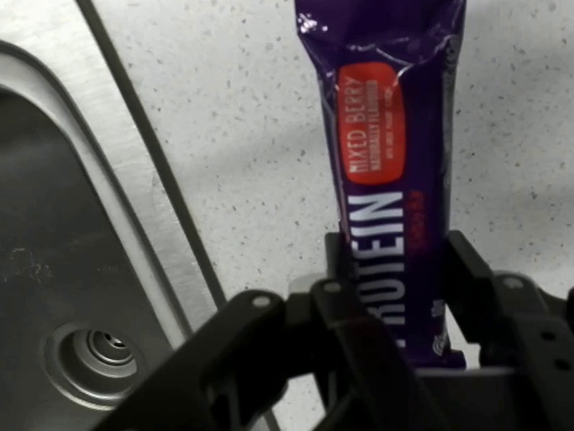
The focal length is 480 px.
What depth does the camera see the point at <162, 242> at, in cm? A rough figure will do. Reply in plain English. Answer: It's roughly 29 centimetres from the lens.
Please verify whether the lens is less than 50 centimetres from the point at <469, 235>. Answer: Yes.
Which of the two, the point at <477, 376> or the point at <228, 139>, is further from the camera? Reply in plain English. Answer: The point at <228, 139> is further away.
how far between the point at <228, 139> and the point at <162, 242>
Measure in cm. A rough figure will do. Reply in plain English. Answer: Around 8 centimetres.
